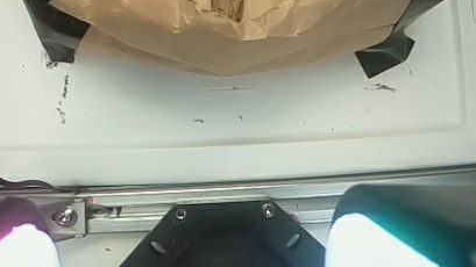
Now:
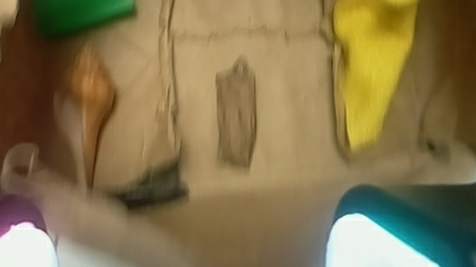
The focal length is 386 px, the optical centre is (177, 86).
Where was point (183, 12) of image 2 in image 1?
out of view
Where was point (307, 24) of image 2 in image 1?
out of view
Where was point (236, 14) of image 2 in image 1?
out of view
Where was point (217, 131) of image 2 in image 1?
[208, 9]
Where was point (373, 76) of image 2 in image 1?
out of view
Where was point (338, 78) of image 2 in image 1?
out of view
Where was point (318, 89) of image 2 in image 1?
out of view
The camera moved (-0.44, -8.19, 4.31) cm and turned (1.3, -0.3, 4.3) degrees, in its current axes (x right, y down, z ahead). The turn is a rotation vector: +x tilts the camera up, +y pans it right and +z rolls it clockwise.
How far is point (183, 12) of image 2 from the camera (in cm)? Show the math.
Same point in image 1: out of view, so can't triangulate
Depth ≈ 25.4 cm
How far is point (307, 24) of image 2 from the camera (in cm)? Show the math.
Same point in image 1: out of view, so can't triangulate
Depth ≈ 25.1 cm
